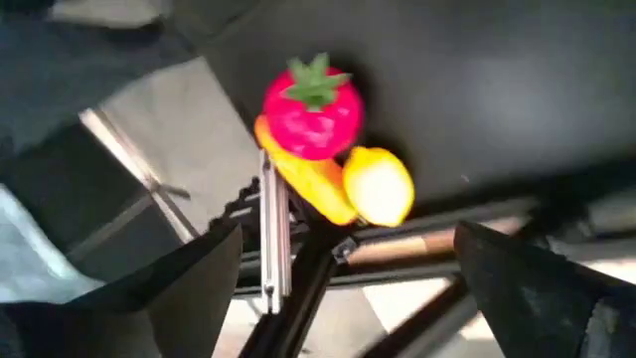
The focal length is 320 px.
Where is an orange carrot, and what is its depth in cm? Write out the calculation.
Location: (303, 179)
Endpoints: (257, 126), (357, 212)
Span in the image = sqrt((357 - 257)^2 + (212 - 126)^2) = 132 px
Real span ≈ 11.6 cm
Distance = focal length * real span / span in the image = 320 * 11.6 / 132 = 28.1 cm
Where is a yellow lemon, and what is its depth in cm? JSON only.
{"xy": [378, 186], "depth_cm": 25.2}
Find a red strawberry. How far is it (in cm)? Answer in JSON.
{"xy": [313, 110], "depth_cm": 21.8}
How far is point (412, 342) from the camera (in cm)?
19.6
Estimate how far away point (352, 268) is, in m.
0.348
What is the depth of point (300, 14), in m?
0.242
